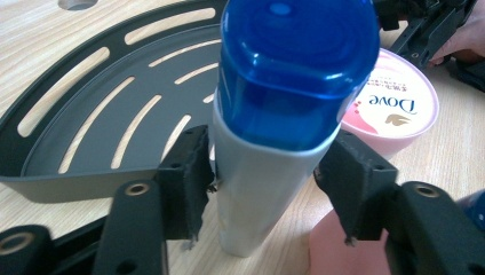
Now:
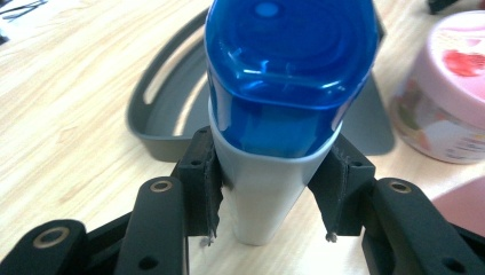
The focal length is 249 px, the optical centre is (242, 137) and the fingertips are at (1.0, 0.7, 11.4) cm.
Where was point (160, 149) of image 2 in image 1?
[42, 190]
